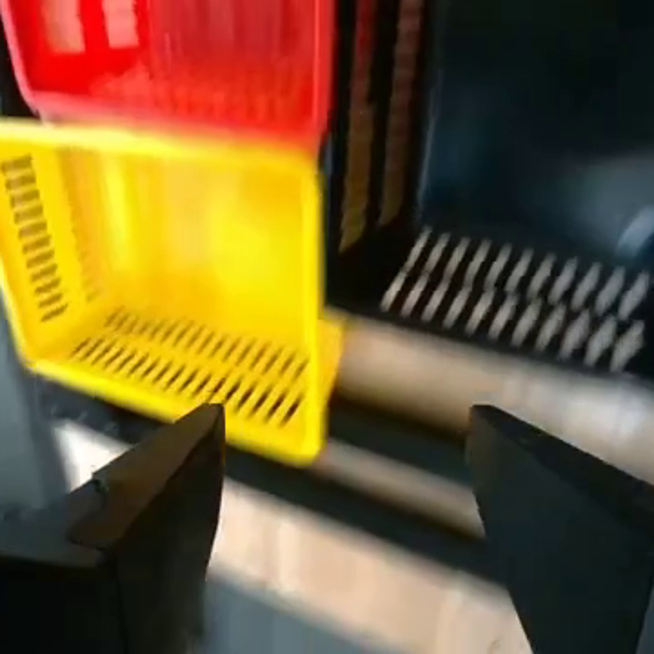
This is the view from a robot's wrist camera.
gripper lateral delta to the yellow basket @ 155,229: left: 3.2 in
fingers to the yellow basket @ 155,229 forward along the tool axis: 7.3 in
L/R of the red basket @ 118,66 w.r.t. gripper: left
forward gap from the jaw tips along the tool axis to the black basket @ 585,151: 3.5 in
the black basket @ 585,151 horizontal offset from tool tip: right: 3.0 in
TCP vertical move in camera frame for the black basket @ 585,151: up
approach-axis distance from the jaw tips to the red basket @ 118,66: 6.4 in
